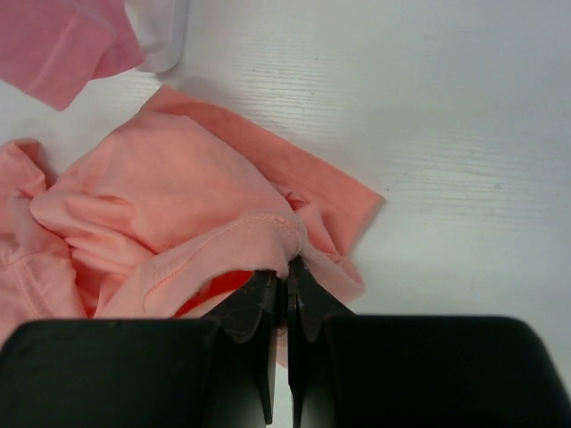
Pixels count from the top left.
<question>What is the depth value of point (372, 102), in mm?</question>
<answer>258 millimeters</answer>
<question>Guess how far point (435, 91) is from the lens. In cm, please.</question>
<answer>24.9 centimeters</answer>
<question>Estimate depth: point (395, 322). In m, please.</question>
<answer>0.034 meters</answer>
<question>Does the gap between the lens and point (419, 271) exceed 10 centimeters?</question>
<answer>Yes</answer>
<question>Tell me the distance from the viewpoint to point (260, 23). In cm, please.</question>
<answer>26.8 centimeters</answer>
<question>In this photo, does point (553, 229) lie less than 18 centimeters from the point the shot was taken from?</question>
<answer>No</answer>
